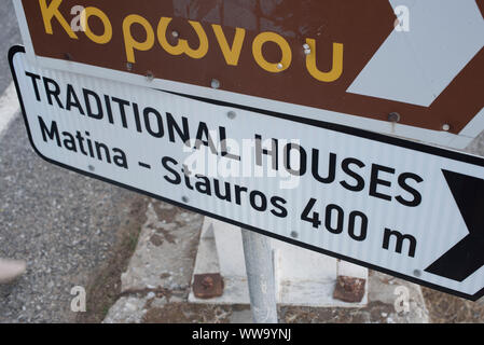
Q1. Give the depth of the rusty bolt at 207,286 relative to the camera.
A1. 191.3 cm.

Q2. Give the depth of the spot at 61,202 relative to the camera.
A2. 224.2 cm.

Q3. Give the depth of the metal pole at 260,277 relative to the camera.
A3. 136.2 cm.

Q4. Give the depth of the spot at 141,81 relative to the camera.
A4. 122.5 cm.

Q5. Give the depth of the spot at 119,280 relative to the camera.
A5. 202.3 cm.

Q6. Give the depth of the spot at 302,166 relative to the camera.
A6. 119.5 cm.

